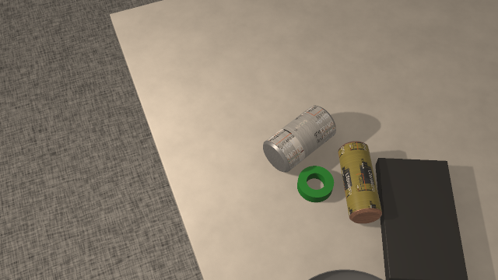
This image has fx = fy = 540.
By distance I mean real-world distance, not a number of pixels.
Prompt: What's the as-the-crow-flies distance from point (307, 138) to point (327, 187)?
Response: 9 cm

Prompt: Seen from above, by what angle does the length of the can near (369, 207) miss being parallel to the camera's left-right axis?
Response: 87°

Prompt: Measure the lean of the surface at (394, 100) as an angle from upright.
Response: 90°

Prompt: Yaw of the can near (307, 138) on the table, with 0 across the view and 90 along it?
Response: 41°

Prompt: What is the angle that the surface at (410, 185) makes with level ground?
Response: 0°

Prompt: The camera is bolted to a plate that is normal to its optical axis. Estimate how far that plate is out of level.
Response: 33°

